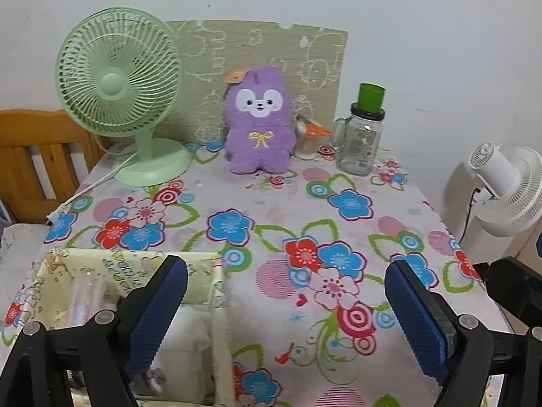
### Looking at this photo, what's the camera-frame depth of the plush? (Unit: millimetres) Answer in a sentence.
The range from the camera to the plush is 530 mm.

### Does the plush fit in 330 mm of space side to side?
Yes

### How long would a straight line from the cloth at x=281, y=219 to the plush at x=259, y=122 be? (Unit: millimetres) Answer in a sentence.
Going straight from the cloth to the plush covers 192 mm.

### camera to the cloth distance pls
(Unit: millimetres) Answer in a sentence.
In this image, the depth of the cloth is roughly 457 mm.

